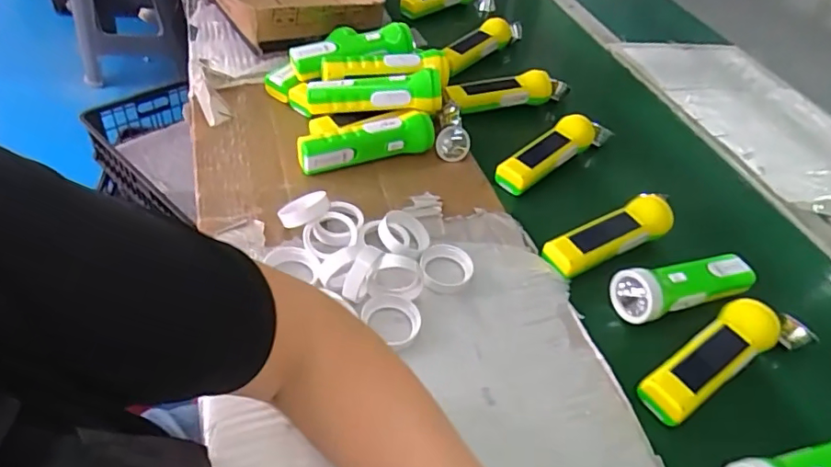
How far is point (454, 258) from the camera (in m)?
0.53
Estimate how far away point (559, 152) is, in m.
0.65
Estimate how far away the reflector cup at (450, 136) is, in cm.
67.5
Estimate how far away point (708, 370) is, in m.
0.46
